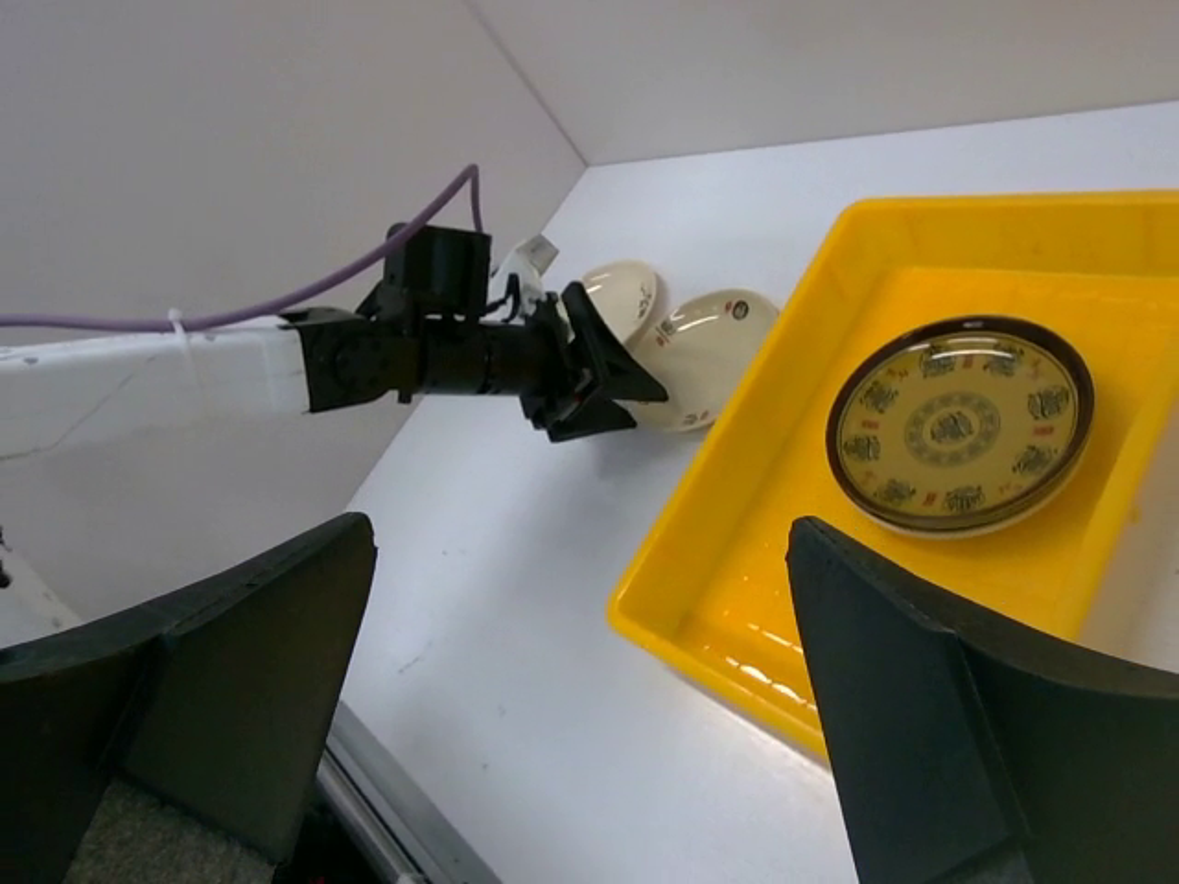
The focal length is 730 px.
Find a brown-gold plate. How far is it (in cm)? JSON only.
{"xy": [960, 424], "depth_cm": 43.9}
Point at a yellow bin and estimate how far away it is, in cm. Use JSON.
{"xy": [1082, 266], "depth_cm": 47.2}
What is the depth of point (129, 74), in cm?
64.3
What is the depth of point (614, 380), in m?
0.558
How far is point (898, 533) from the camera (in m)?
0.449
